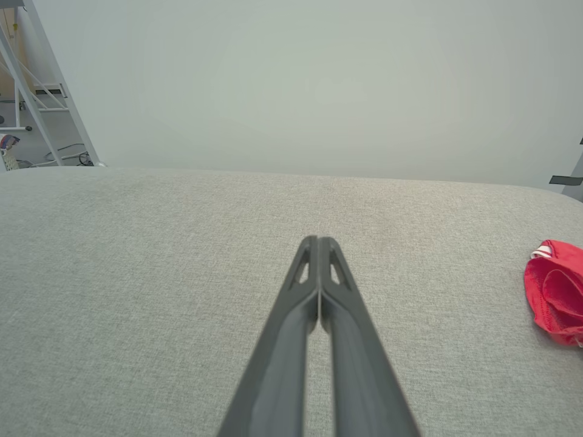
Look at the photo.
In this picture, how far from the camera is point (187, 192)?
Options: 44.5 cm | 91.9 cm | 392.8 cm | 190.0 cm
44.5 cm
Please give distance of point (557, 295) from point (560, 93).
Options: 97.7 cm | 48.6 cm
48.6 cm
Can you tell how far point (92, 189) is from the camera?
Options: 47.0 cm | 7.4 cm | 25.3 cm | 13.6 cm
47.0 cm
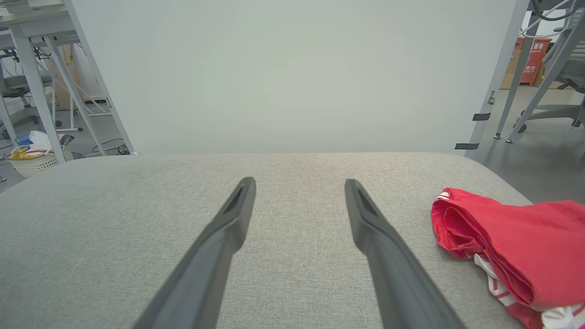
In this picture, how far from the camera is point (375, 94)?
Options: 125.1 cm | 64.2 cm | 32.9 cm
64.2 cm
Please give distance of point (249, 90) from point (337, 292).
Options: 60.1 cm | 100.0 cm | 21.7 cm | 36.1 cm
60.1 cm
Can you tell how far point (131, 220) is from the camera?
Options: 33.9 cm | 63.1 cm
33.9 cm
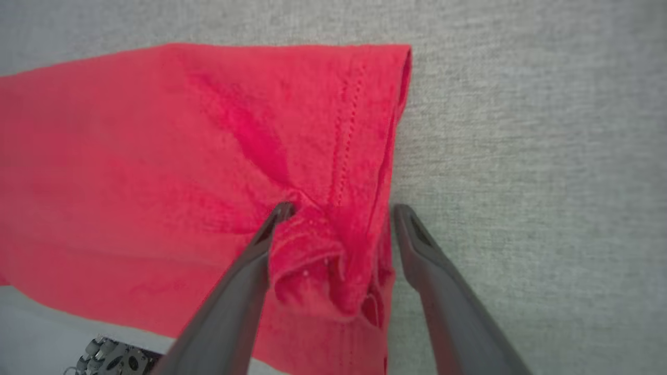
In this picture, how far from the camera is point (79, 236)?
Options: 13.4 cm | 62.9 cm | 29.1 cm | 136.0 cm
13.4 cm
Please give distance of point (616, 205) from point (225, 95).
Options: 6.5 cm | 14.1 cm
14.1 cm
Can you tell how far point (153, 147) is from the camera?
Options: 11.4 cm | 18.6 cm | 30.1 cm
11.4 cm
